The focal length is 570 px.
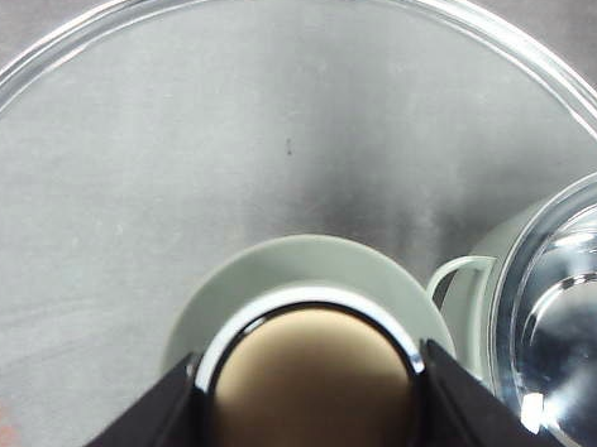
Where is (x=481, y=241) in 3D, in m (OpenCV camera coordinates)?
(0.146, 0.015, 0.454)

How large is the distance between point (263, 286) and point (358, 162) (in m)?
0.39

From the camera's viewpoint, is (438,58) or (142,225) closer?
(142,225)

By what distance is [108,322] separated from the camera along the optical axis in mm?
462

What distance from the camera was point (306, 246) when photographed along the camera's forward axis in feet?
0.42

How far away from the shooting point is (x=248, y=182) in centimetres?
49.7

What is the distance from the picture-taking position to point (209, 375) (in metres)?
0.11

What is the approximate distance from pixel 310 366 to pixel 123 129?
17.92 inches

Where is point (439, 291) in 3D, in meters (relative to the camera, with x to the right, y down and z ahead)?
(0.088, 0.042, 0.353)

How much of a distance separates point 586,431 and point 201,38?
1.499ft

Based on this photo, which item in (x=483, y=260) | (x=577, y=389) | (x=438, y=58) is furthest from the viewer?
(x=438, y=58)

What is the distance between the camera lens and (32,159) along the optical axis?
0.50m

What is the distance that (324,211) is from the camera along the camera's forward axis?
19.24 inches

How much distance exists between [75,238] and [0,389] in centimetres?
12.7

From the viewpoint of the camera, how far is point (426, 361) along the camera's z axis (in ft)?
0.37

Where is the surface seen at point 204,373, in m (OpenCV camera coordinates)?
(-0.017, 0.028, 0.107)

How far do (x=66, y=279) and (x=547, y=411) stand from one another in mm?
382

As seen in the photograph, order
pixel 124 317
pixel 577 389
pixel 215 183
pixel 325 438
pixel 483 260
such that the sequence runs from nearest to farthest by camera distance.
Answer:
pixel 325 438 < pixel 483 260 < pixel 577 389 < pixel 124 317 < pixel 215 183

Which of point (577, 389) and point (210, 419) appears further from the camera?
point (577, 389)

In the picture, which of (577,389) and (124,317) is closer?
(577,389)

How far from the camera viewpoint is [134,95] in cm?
52.1

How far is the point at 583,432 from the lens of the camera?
1.340 feet

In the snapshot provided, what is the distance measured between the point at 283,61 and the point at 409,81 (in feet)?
0.38
